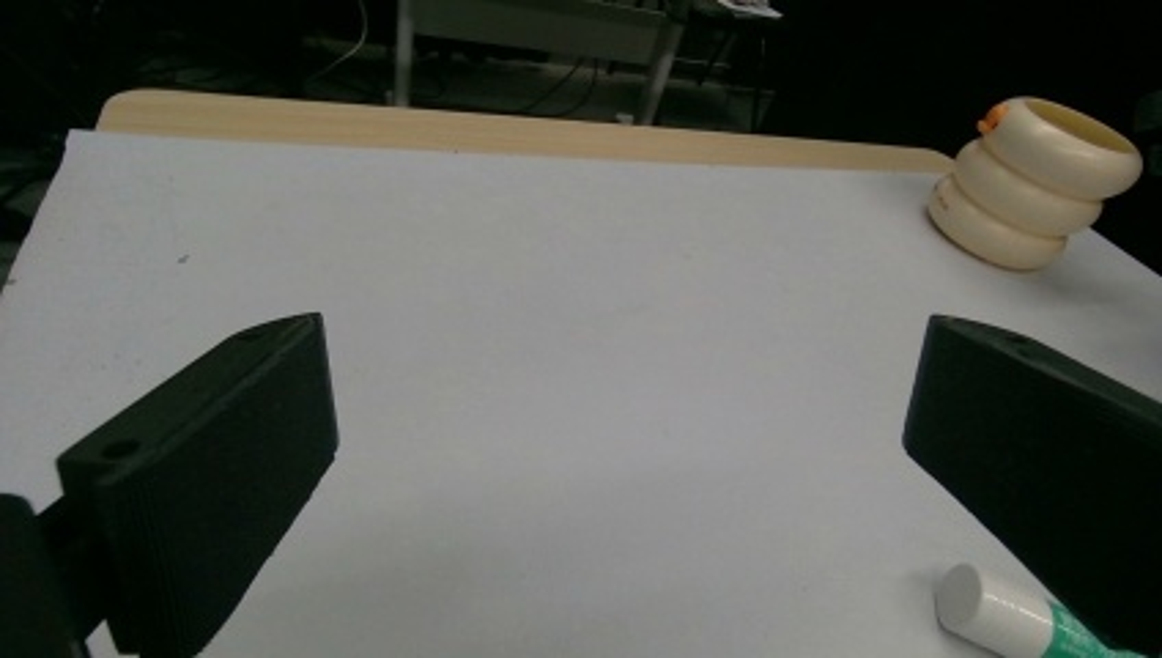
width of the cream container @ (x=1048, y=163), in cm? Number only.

13.1

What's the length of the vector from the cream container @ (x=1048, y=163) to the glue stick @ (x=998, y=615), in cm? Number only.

33.4

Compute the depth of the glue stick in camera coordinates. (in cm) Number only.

21.4

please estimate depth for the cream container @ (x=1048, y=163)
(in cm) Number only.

40.3

